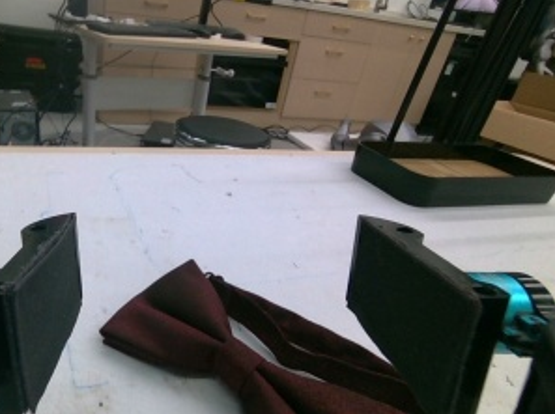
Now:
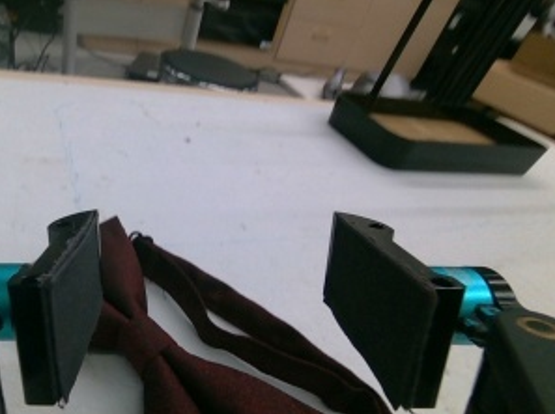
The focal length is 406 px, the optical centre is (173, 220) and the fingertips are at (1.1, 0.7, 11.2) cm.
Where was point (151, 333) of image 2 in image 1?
[244, 352]
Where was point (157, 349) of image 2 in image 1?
[253, 365]
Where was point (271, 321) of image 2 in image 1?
[341, 342]
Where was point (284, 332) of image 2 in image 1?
[355, 350]
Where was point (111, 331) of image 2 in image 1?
[207, 354]
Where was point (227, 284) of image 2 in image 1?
[294, 312]
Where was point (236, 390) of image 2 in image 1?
[327, 396]
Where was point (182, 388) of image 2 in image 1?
[279, 397]
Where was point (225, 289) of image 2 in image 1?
[294, 317]
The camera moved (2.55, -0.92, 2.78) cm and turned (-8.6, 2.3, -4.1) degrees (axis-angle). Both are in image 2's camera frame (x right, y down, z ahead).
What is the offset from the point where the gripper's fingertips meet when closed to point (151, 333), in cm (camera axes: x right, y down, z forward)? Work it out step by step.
Same point in image 1: (244, 352)
Lens distortion: small
Corrected for the turn = (244, 352) rotated by (8.6, -2.3, 4.1) degrees = (218, 291)
Shift in x = 218 - 151 = 67 px
Pixels from centre = 218 - 173 = 45 px
Depth = (focal length * move right - pixels from centre * move ahead) / shift = (406 * 2.55 - 45 * 2.78) / 67 = (1035.3 - 125.1) / 67 = 910.2 / 67 = 13.6 cm
Right of the camera = (x - centre x) * depth / focal length = (151 - 173) * 13.6 / 406 = -0.7 cm
Down from the camera = (y - centre y) * depth / focal length = (333 - 220) * 13.6 / 406 = 3.8 cm
From the fingertips = (right, down, depth) - fingertips = (-0.7, 3.8, 13.6) - (1.1, 0.7, 11.2) = (-1.8, 3.1, 2.4) cm
Between the fingers? no
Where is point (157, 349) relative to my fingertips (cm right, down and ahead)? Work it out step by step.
Same point in image 1: (253, 365)
Lens distortion: small
Corrected for the turn = (253, 365) rotated by (8.6, -2.3, 4.1) degrees = (225, 303)
Shift in x = 225 - 157 = 68 px
Pixels from centre = 225 - 173 = 52 px
Depth = (focal length * move right - pixels from centre * move ahead) / shift = (406 * 2.55 - 52 * 2.78) / 68 = (1035.3 - 144.56) / 68 = 890.74 / 68 = 13.1 cm
Right of the camera = (x - centre x) * depth / focal length = (157 - 173) * 13.1 / 406 = -0.5 cm
Down from the camera = (y - centre y) * depth / focal length = (349 - 220) * 13.1 / 406 = 4.2 cm
From the fingertips = (right, down, depth) - fingertips = (-0.5, 4.2, 13.1) - (1.1, 0.7, 11.2) = (-1.6, 3.5, 1.9) cm
Between the fingers? no
